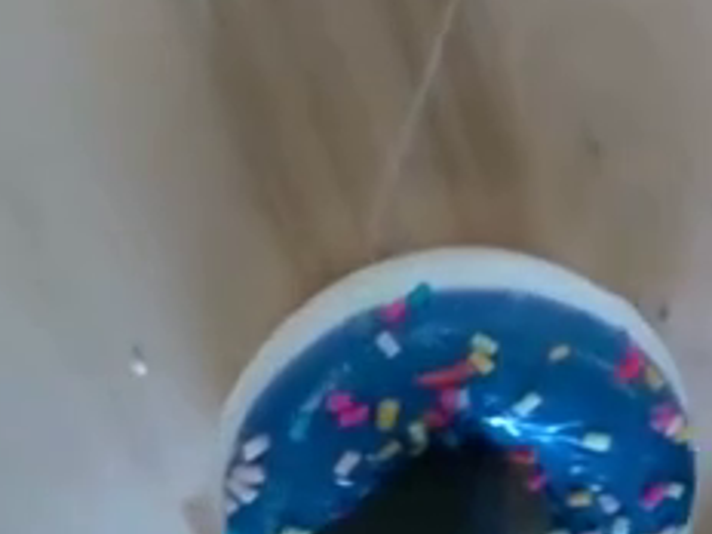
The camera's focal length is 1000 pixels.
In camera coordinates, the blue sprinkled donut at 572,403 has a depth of 4 inches.
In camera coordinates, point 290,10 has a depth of 4 inches.
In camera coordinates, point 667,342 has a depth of 4 inches.
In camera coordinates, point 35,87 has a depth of 4 inches.
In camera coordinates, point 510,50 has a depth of 4 inches.
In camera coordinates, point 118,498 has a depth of 5 inches.
